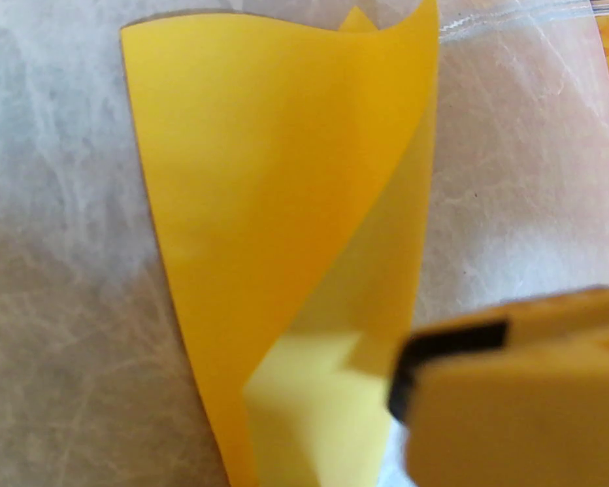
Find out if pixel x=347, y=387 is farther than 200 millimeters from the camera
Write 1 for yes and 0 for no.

0

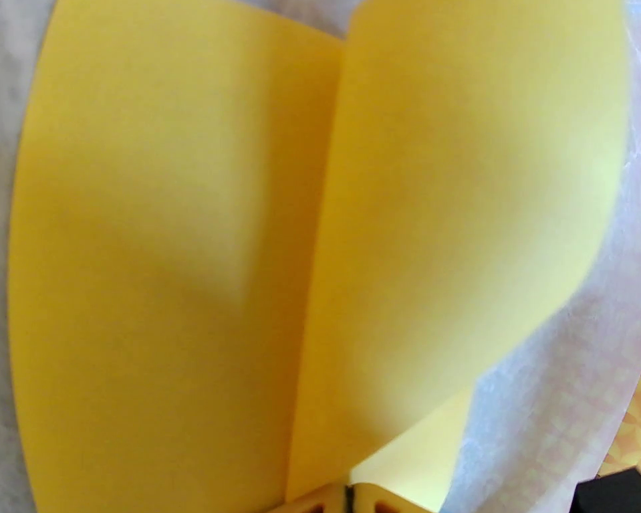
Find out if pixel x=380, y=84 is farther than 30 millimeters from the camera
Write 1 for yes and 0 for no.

1

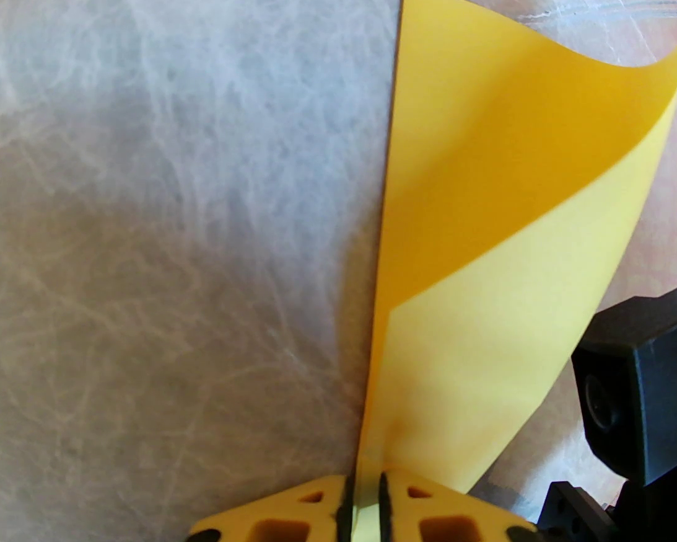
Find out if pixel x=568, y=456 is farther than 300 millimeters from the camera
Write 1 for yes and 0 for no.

0

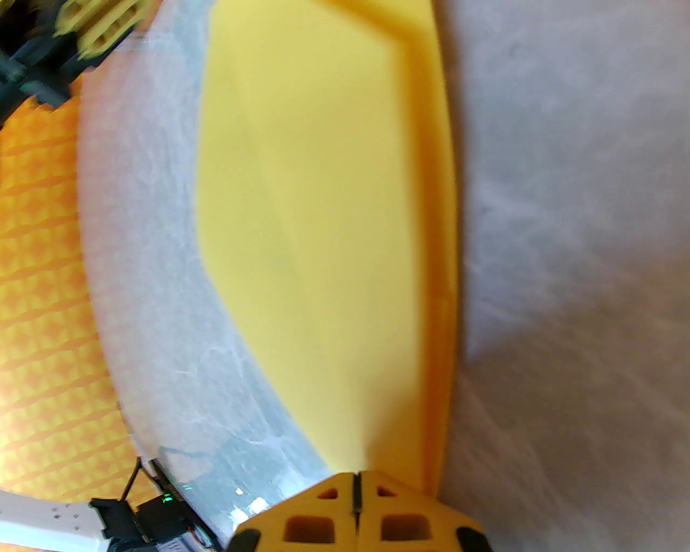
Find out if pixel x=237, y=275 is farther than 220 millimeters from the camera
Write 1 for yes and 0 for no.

0

